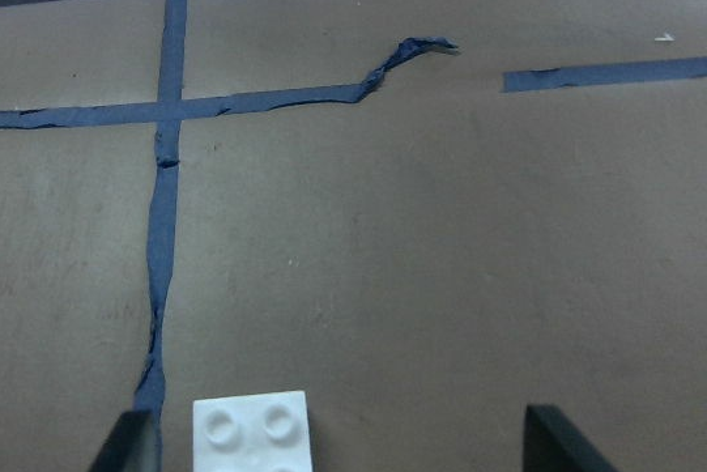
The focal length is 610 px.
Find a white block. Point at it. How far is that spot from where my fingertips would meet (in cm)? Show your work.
Where the fingertips would meet: pixel (336, 422), depth ≈ 16.0 cm
White block: pixel (252, 458), depth ≈ 16.2 cm
Ahead = object depth - fingertip depth = 16.2 - 16.0 = 0.2 cm
Right of the fingertips ≈ -2.2 cm
Down from the fingertips ≈ 1.0 cm
Total distance = √(ahead² + right² + down²) = √(0.2² + (-2.2)² + 1.0²) = 2.4 cm
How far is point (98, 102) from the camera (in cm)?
25.3
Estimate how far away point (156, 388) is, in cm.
19.4
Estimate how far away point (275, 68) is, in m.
0.255
